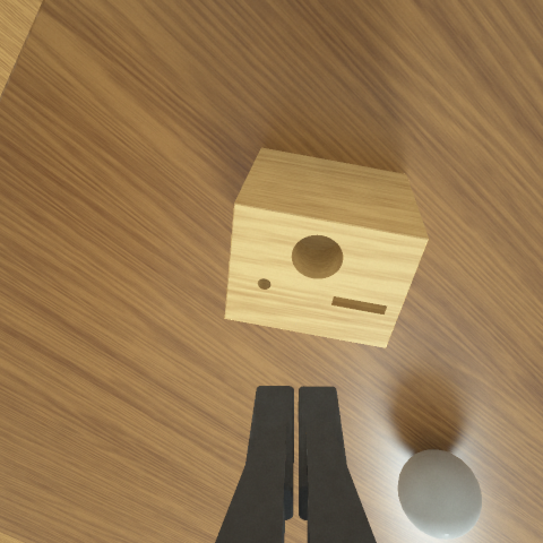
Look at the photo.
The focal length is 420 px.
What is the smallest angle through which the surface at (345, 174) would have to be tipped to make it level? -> 90 degrees
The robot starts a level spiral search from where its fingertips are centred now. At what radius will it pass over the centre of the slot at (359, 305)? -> 5 cm
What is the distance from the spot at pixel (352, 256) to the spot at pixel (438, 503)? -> 25 cm
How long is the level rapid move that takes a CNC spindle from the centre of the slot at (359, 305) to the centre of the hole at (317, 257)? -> 3 cm
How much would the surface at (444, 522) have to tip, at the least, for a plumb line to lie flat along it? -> 67 degrees
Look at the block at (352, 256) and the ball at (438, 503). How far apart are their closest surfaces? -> 18 cm
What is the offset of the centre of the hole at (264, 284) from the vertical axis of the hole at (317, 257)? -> 3 cm
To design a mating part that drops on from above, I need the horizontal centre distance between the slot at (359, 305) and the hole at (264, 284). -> 5 cm
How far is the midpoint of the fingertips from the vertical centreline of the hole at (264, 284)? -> 4 cm
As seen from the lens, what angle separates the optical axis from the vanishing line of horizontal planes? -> 55 degrees
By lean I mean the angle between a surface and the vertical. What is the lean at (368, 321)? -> 90 degrees
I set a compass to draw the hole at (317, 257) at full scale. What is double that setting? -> 2 cm
